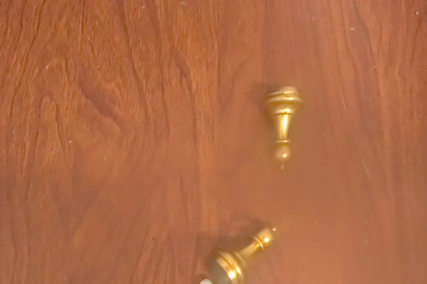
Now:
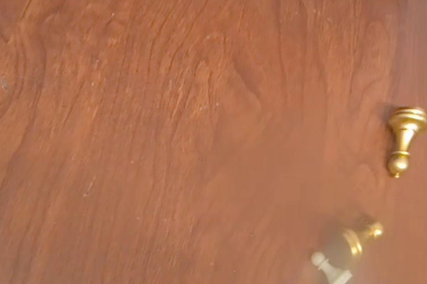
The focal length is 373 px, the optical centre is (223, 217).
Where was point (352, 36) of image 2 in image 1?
[212, 15]
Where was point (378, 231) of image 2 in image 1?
[266, 239]
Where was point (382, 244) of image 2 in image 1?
[280, 246]
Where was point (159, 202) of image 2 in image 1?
[24, 271]
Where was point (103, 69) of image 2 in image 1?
out of view
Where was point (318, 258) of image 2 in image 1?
out of view
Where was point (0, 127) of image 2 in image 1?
out of view
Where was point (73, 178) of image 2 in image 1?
out of view
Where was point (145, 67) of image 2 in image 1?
out of view
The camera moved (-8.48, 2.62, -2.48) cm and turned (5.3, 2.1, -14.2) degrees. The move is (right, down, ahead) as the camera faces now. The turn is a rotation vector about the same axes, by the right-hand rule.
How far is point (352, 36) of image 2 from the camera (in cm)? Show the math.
Match in image 1: (212, 15)
Lens distortion: small, but non-square pixels can throw off triangulation
Depth ≈ 27.7 cm
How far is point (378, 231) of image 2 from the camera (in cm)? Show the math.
Match in image 1: (266, 239)
Lens distortion: small
Corrected for the turn = (266, 239) rotated by (-5.3, -2.1, 14.2) degrees = (242, 282)
Shift in x = 242 - 378 = -136 px
Pixels from centre = 242 - 223 = 19 px
Depth = (focal length * move right - pixels from centre * move ahead) / shift = (373 * (-8.48) - 19 * (-2.48)) / (-136) = (-3163.04 - (-47.12)) / (-136) = -3115.92 / (-136) = 22.9 cm
